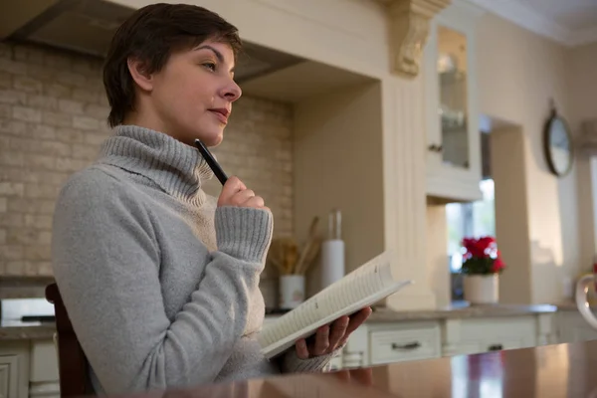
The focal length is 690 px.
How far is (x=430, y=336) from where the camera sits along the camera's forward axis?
278 cm

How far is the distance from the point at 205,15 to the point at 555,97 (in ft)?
13.0

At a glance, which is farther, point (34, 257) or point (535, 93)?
point (535, 93)

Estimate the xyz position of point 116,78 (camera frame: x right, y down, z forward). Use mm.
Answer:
(-301, -200, 1136)

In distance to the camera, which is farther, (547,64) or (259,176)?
(547,64)

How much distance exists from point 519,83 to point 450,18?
105 centimetres

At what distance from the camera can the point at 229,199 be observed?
105cm

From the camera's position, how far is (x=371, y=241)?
2.88 metres

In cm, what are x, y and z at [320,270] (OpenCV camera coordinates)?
(10, 31, 294)

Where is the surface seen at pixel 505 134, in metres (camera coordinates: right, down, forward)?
(1.31, -0.40, 4.32)

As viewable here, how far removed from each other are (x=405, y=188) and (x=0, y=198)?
159 centimetres

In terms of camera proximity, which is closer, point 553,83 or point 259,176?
point 259,176

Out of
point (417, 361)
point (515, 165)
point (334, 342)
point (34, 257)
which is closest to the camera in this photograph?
point (417, 361)

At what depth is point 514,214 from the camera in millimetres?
4246

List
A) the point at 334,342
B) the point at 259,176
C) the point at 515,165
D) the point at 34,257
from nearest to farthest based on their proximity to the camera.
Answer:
the point at 334,342, the point at 34,257, the point at 259,176, the point at 515,165

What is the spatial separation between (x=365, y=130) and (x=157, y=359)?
2.18m

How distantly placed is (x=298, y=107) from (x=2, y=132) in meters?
1.39

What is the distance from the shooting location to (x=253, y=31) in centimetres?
237

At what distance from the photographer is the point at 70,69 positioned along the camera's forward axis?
7.97 feet

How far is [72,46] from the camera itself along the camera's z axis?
7.80ft

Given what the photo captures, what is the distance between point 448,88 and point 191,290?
2.68 metres

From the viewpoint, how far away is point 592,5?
4203mm

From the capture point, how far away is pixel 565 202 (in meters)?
4.54
